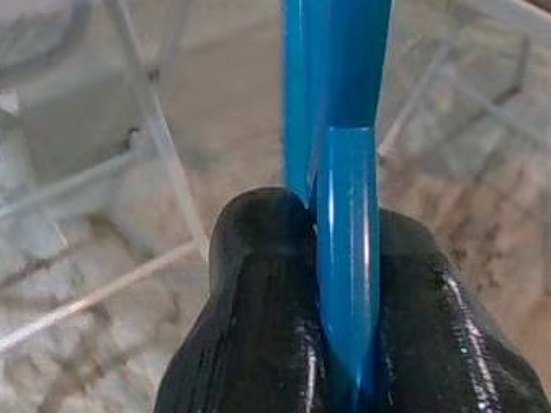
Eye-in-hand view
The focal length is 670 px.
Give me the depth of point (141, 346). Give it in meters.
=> 0.97
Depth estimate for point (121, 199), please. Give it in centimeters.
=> 118
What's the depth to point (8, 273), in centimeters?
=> 106
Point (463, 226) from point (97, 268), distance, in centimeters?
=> 62
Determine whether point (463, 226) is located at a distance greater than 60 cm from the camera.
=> yes
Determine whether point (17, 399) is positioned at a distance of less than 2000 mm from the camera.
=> yes
